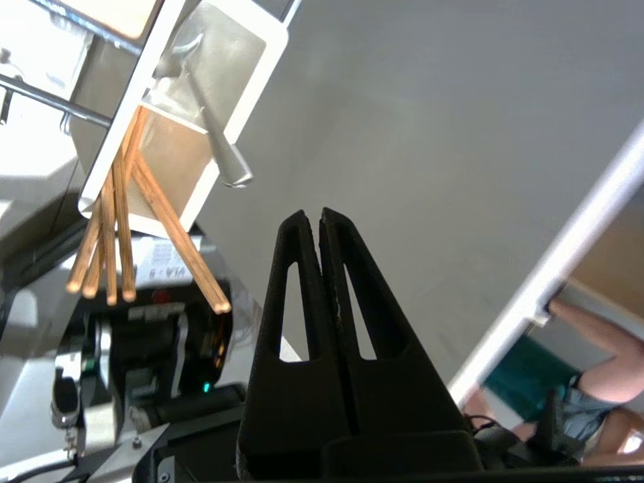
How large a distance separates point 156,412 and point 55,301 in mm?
235

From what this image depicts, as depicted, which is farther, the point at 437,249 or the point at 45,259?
the point at 45,259

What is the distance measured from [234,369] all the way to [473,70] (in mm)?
791

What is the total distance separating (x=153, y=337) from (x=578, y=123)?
769 millimetres

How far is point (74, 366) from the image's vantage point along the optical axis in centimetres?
73.7

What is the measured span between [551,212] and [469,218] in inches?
1.50

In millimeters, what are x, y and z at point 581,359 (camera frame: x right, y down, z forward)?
(992, 456, 1760)

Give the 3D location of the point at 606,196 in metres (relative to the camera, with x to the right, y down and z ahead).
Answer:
(0.123, -0.020, 0.201)

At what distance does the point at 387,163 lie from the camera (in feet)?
0.914

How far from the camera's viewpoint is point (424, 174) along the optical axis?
258 mm

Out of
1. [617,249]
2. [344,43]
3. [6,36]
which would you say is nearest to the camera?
[344,43]

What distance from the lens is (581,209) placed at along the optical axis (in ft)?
0.666

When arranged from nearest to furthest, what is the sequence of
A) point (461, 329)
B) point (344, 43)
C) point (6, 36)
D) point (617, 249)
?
1. point (461, 329)
2. point (344, 43)
3. point (6, 36)
4. point (617, 249)

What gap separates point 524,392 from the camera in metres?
1.851

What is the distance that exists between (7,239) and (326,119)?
28.70 inches

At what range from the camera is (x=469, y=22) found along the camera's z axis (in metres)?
0.258

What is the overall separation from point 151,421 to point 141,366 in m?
0.310

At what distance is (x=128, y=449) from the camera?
0.458 m

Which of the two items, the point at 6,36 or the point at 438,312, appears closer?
the point at 438,312

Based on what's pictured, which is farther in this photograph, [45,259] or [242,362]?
[242,362]

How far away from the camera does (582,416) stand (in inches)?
70.06

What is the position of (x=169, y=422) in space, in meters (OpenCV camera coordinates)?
(-0.190, 0.225, 0.523)

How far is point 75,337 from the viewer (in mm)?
714
